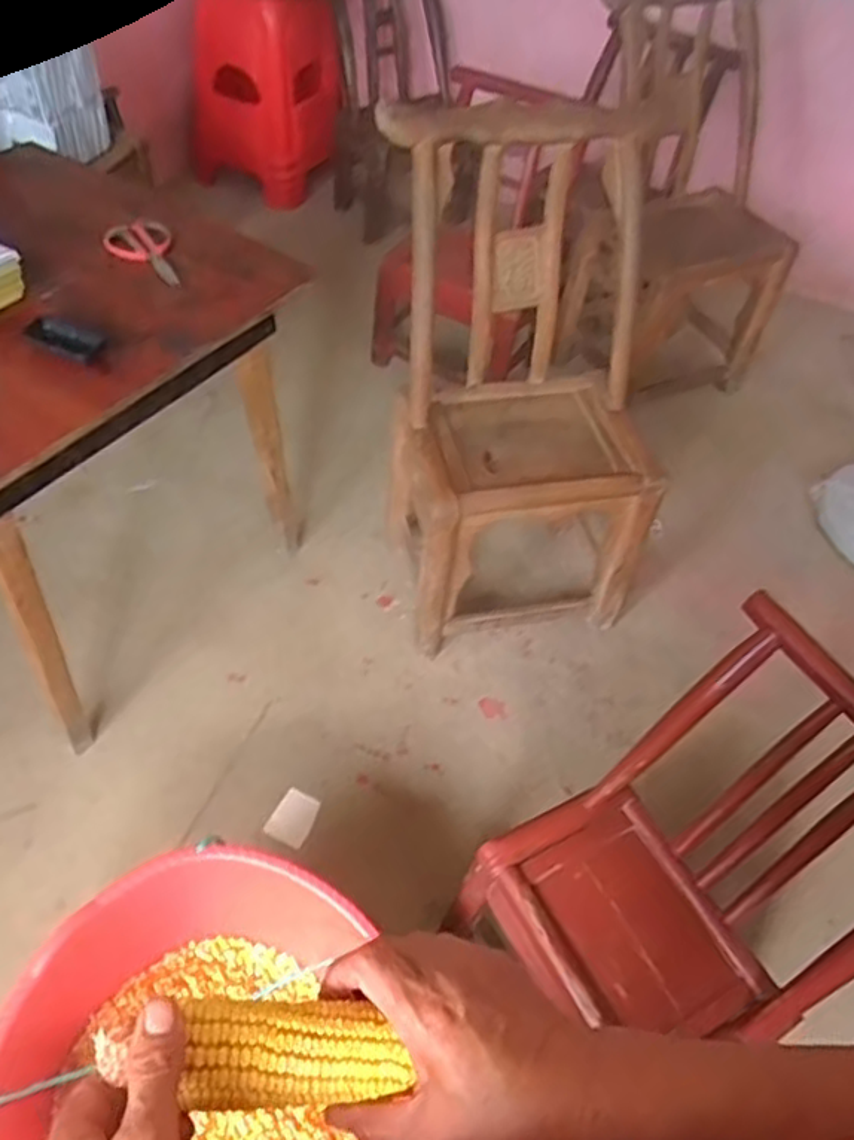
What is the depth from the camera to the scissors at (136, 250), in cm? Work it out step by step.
Edge pixels: (102, 240), (180, 281)
Actual size parallel to the image plane ~ 13.6 cm
Size in pixels = sqrt((180 - 102)**2 + (281 - 240)**2) = 88 px
Focal length ~ 850 px
Depth = focal length * actual size / size in pixels = 850 * 13.6 / 88 = 131.4 cm
